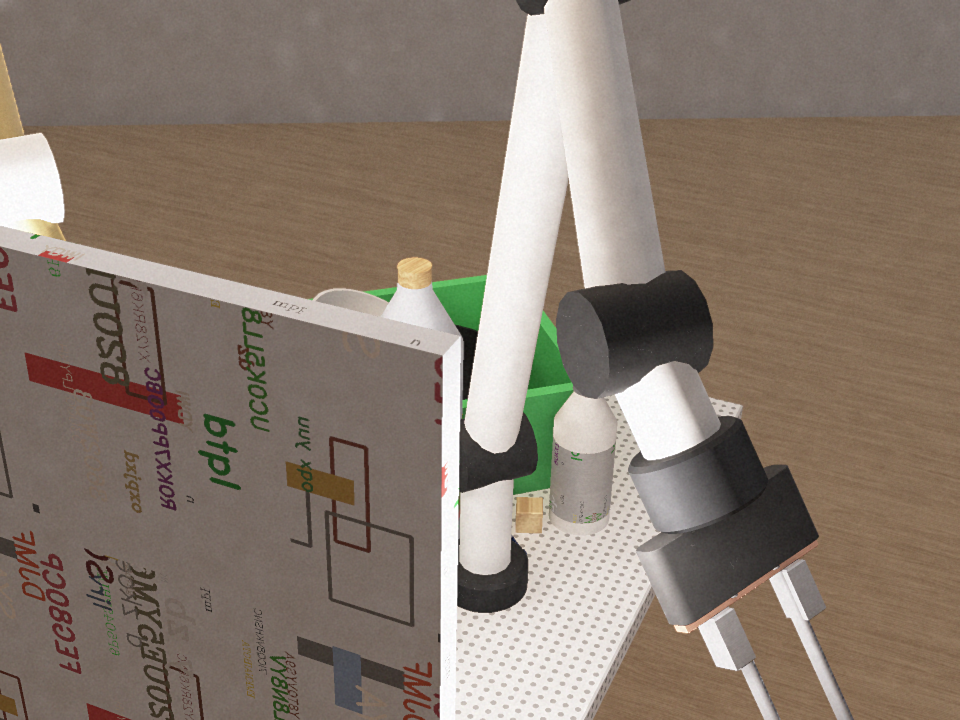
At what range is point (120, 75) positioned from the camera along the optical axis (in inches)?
171.83

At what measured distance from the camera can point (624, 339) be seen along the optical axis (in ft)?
2.524

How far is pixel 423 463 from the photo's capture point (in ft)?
2.269

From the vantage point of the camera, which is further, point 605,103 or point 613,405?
point 613,405

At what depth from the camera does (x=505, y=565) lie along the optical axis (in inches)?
50.98

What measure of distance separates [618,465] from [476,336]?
21.9cm

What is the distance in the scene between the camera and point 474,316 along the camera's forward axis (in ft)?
5.323

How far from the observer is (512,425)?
3.925 feet

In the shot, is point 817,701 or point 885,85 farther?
point 885,85

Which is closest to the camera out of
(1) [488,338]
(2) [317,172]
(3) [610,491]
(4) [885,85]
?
(1) [488,338]

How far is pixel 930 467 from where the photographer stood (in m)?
2.928

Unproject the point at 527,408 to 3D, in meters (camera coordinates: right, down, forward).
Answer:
(0.048, 0.049, 1.400)

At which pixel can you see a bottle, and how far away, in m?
(582, 465), 1.352 m

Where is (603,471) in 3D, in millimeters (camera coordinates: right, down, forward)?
(121, 110, 1363)

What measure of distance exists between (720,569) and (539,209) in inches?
13.36

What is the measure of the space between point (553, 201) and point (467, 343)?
56.3 cm

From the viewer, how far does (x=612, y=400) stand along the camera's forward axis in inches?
63.45

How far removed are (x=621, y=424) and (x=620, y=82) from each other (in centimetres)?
75.8
